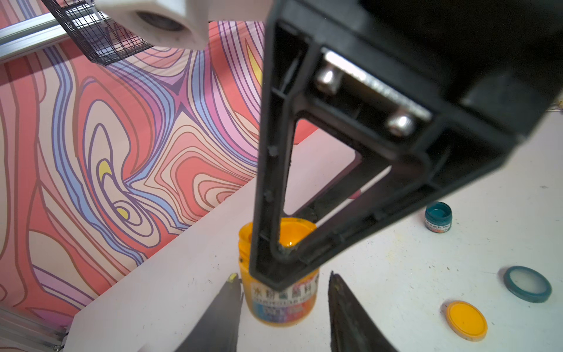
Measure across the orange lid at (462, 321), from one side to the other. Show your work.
Real span ~ 3.6 cm
Edge pixels: (453, 331), (475, 307)
Apparent span = sqrt((475 - 453)**2 + (331 - 307)**2) = 33 px
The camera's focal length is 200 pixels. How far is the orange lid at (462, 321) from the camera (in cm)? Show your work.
Depth = focal length * real span / apparent span = 200 * 3.6 / 33 = 21.8 cm
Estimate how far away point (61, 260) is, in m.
0.437
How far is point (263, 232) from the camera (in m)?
0.071
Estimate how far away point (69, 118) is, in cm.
38.7
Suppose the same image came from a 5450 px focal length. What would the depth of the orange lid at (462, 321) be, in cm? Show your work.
Depth = focal length * real span / apparent span = 5450 * 3.6 / 33 = 594.5 cm
